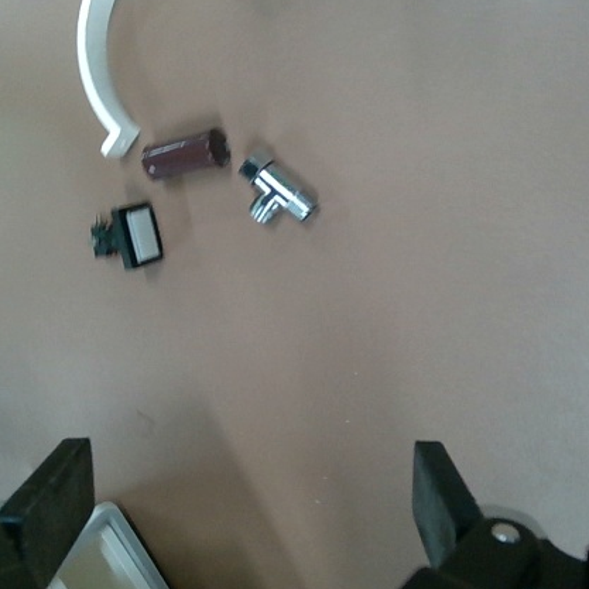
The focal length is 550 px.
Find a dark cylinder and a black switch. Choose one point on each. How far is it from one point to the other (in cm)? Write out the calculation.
Dark cylinder: pixel (182, 153), depth: about 39.9 cm
Black switch: pixel (129, 236), depth: about 42.9 cm
Difference in the image plane: about 7.6 cm
Depth difference = 42.9 - 39.9 = 3.0 cm
Distance = sqrt(difference in the image plane^2 + depth difference^2) = sqrt(7.6^2 + 3.0^2) = 8.2 cm
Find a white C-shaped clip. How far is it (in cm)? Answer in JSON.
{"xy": [95, 37], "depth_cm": 41.9}
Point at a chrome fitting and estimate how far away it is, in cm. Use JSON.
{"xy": [280, 191], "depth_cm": 38.1}
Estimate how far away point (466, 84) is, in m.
0.337
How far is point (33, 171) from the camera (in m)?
0.491
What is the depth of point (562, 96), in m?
0.319
